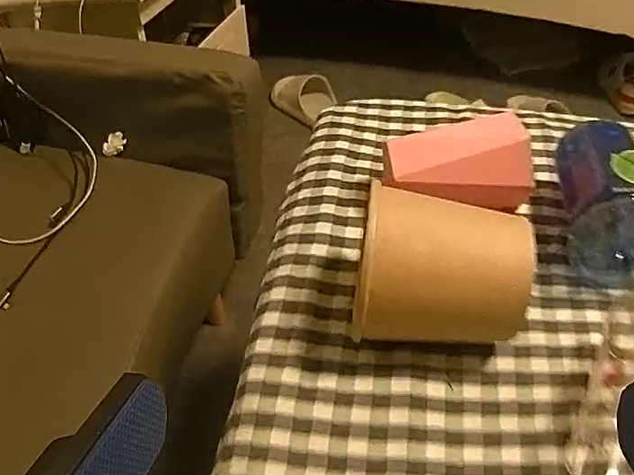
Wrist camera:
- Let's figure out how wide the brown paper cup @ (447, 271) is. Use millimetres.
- Approximately 87 mm.
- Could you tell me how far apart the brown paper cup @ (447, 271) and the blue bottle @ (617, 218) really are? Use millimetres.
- Approximately 125 mm.
